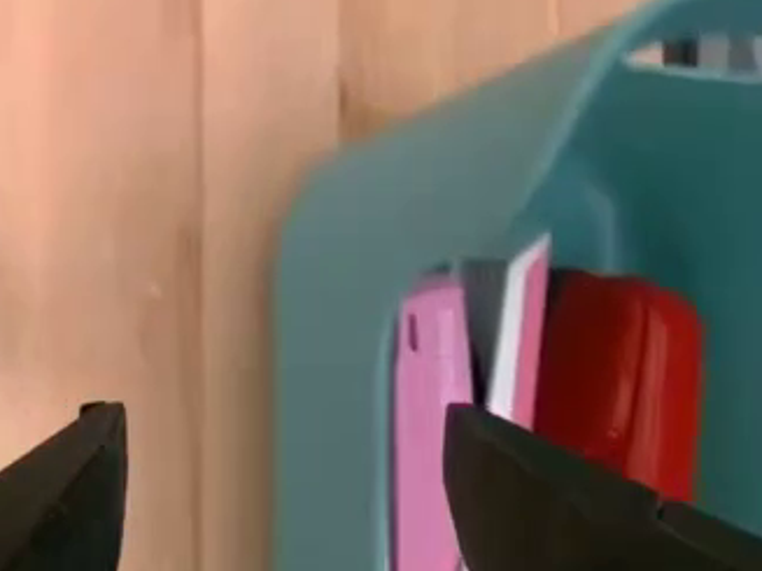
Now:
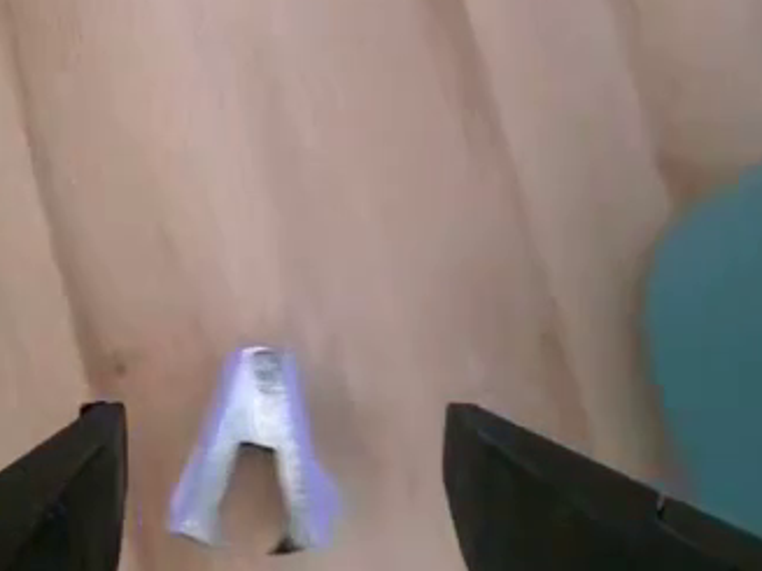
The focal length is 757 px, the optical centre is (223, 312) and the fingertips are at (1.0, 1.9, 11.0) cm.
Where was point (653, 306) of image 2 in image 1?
[293, 223]
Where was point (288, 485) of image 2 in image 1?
out of view
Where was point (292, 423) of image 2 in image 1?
out of view
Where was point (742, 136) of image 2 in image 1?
[415, 96]
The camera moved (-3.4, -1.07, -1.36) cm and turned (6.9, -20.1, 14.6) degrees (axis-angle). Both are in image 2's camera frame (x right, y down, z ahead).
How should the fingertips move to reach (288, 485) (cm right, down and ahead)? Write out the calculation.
In image 1: out of view, so can't triangulate
Depth ≈ 20.3 cm
Right of the camera = (x - centre x) × depth / focal length = (288 - 223) × 20.3 / 757 = 1.7 cm
Down from the camera = (y - centre y) × depth / focal length = (485 - 312) × 20.3 / 757 = 4.6 cm
From the fingertips = (right, down, depth) - fingertips = (1.7, 4.6, 20.3) - (1.0, 1.9, 11.0) = (0.7, 2.7, 9.3) cm
Between the fingers? no
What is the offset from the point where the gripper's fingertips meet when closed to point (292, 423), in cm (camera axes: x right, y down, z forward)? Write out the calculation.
In image 1: out of view, so can't triangulate
Depth ≈ 20.7 cm
Right of the camera = (x - centre x) × depth / focal length = (292 - 223) × 20.7 / 757 = 1.9 cm
Down from the camera = (y - centre y) × depth / focal length = (423 - 312) × 20.7 / 757 = 3.0 cm
From the fingertips = (right, down, depth) - fingertips = (1.9, 3.0, 20.7) - (1.0, 1.9, 11.0) = (0.9, 1.1, 9.7) cm
Between the fingers? no
